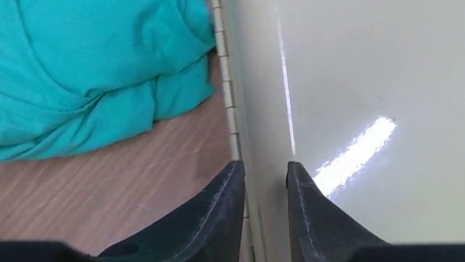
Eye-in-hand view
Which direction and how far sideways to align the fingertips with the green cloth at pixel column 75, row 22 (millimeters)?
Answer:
left by 153 millimeters
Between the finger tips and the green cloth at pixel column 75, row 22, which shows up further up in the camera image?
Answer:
the green cloth at pixel column 75, row 22
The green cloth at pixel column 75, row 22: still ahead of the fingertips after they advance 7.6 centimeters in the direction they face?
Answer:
yes
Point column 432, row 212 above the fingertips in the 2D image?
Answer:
no
